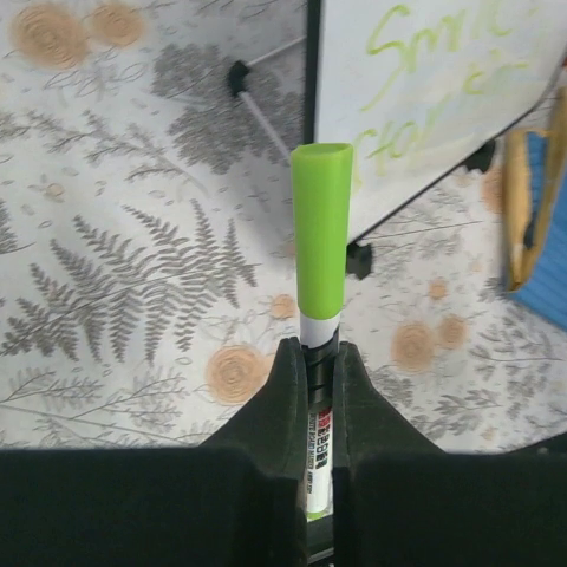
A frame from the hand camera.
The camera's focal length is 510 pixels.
Q1. Give me the width of the green cap at pixel x=318, y=160, please. Measure in inches.
A1. 0.4

Q2. What's the depth to the green cap at pixel x=318, y=160, in inches?
A2. 3.8

